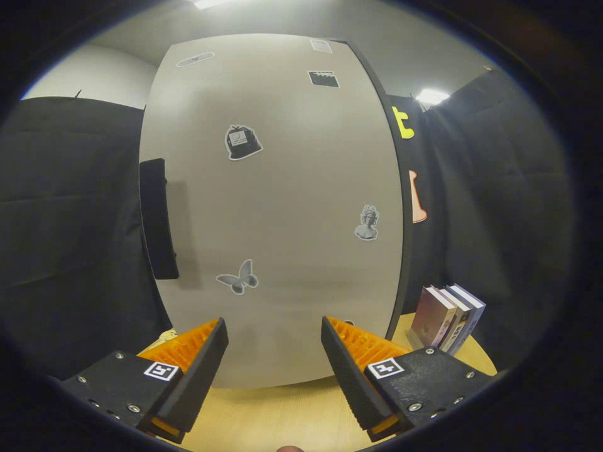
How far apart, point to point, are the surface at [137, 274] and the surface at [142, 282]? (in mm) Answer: 55 mm
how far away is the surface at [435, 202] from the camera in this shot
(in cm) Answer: 93.8 cm
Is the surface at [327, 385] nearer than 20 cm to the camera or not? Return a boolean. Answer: False
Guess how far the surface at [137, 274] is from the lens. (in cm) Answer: 74.2 cm
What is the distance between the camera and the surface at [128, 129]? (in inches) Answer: 28.8 in
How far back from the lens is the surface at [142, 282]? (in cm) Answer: 75.5 cm
